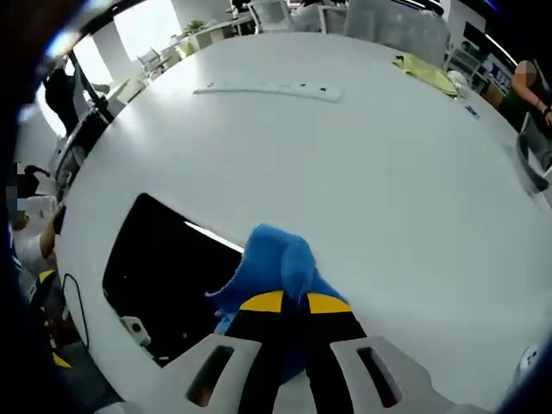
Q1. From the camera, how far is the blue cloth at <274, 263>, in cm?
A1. 12.0 centimeters

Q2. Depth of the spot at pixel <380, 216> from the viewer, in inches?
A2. 6.0 inches

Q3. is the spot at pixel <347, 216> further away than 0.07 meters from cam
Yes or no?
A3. yes

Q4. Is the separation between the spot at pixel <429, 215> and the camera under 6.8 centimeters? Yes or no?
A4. no

